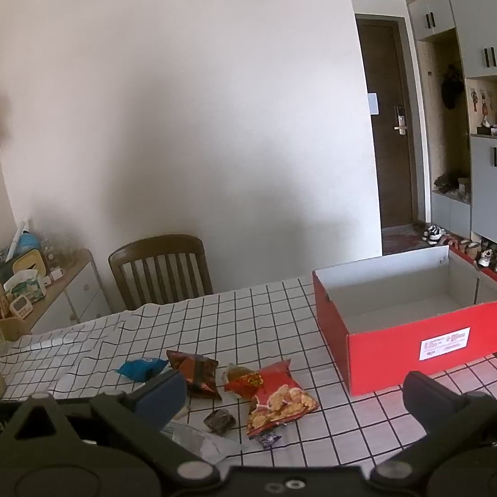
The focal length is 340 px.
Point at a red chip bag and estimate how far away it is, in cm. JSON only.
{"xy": [276, 397], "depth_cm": 40.3}
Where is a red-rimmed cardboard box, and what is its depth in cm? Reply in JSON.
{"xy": [385, 297], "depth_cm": 61.8}
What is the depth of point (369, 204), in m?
1.42
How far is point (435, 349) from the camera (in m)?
0.43
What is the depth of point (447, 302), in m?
0.61
